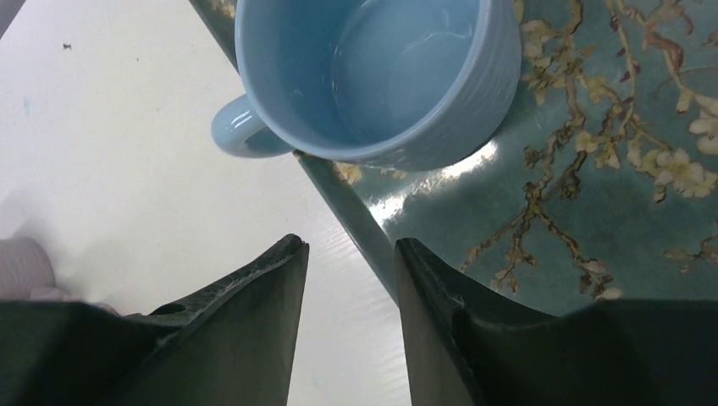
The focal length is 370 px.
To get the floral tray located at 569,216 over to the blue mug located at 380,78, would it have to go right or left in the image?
Left.

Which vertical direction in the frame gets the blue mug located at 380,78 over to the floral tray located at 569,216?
Down.

